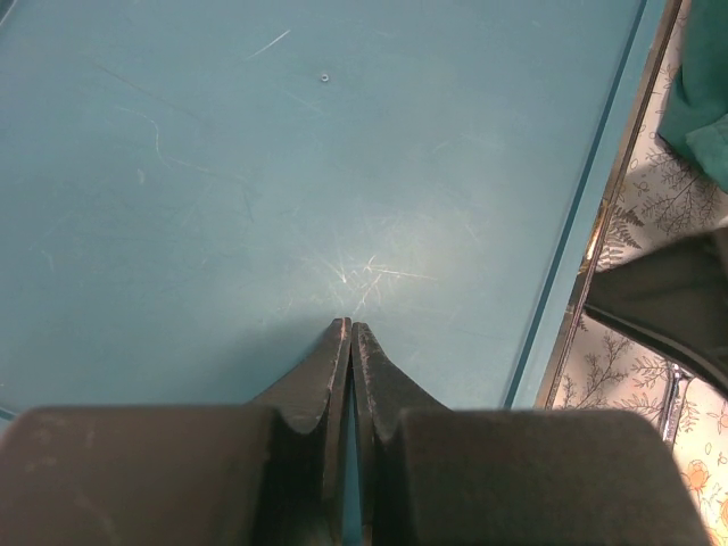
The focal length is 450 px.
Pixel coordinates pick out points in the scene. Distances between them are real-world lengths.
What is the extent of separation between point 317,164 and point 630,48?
0.136 m

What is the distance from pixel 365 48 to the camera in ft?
0.552

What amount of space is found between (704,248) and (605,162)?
0.349 ft

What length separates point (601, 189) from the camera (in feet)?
0.546

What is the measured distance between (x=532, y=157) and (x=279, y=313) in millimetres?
110

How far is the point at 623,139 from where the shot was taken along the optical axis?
174mm

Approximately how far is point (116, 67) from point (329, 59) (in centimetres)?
7.6

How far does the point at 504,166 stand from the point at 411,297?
6.1 centimetres

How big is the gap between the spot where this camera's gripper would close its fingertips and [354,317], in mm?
5

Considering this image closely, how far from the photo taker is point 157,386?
0.142 m

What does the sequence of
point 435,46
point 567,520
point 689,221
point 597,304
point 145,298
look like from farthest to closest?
1. point 689,221
2. point 597,304
3. point 435,46
4. point 145,298
5. point 567,520

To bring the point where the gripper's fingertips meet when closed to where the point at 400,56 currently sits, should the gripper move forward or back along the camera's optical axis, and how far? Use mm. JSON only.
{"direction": "forward", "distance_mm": 20}

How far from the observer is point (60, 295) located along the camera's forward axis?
14.4 cm

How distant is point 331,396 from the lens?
9.4 cm

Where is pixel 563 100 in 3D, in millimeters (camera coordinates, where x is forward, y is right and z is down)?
(173, 82, -69)

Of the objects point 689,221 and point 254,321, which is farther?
point 689,221

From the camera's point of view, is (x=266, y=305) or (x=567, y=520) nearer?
(x=567, y=520)

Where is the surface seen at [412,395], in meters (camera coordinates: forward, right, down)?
(0.085, 0.011, 0.023)

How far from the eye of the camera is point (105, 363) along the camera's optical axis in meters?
0.142

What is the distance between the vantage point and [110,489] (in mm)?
30

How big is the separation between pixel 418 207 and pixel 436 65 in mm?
58

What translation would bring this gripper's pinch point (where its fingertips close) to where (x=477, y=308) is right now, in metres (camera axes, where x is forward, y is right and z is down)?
(0.007, 0.044, -0.007)

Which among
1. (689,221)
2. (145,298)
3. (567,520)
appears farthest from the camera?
(689,221)

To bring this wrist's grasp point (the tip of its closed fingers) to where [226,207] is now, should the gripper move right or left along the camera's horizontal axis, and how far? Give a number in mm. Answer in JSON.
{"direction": "left", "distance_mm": 43}

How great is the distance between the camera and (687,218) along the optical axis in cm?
34.9

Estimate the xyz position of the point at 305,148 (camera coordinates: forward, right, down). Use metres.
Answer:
(0.160, -0.018, -0.046)

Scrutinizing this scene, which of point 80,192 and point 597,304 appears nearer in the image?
point 80,192
